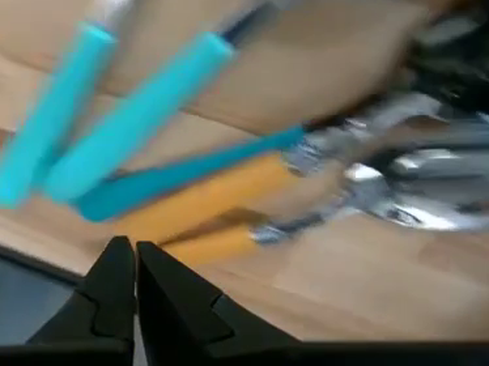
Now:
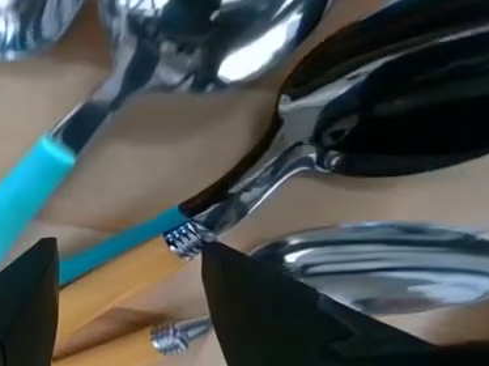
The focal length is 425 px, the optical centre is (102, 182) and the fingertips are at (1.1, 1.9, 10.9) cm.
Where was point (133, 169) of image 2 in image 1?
[276, 69]
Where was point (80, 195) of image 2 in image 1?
[224, 92]
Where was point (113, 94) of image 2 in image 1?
out of view
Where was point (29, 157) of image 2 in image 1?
[192, 50]
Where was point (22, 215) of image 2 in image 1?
[172, 107]
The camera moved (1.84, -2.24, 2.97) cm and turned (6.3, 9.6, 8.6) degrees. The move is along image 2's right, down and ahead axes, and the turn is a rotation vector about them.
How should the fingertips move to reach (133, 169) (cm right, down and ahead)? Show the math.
In image 1: (276, 69)
Lens distortion: small
Without the rotation = (276, 69) rotated by (-6.3, -9.6, -8.6) degrees = (181, 104)
Shift in y = 104 - 169 = -65 px
Pixels from centre = 104 - 182 = -78 px
Depth = (focal length * move down - pixels from centre * move ahead) / shift = (425 * (-2.24) - (-78) * 2.97) / (-65) = (-952 - (-231.66)) / (-65) = -720.34 / (-65) = 11.1 cm
Right of the camera = (x - centre x) * depth / focal length = (133 - 102) * 11.1 / 425 = 0.8 cm
Down from the camera = (y - centre y) * depth / focal length = (169 - 182) * 11.1 / 425 = -0.3 cm
From the fingertips = (right, down, depth) - fingertips = (0.8, -0.3, 11.1) - (1.1, 1.9, 10.9) = (-0.3, -2.2, 0.2) cm
Between the fingers? no
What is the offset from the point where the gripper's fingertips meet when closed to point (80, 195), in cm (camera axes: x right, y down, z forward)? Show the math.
In image 1: (224, 92)
Lens distortion: small
Without the rotation = (224, 92) rotated by (-6.3, -9.6, -8.6) degrees = (138, 131)
Shift in y = 131 - 195 = -64 px
Pixels from centre = 131 - 182 = -51 px
Depth = (focal length * move down - pixels from centre * move ahead) / shift = (425 * (-2.24) - (-51) * 2.97) / (-64) = (-952 - (-151.47)) / (-64) = -800.53 / (-64) = 12.5 cm
Right of the camera = (x - centre x) * depth / focal length = (80 - 102) * 12.5 / 425 = -0.6 cm
Down from the camera = (y - centre y) * depth / focal length = (195 - 182) * 12.5 / 425 = 0.4 cm
From the fingertips = (right, down, depth) - fingertips = (-0.6, 0.4, 12.5) - (1.1, 1.9, 10.9) = (-1.7, -1.5, 1.6) cm
Between the fingers? no
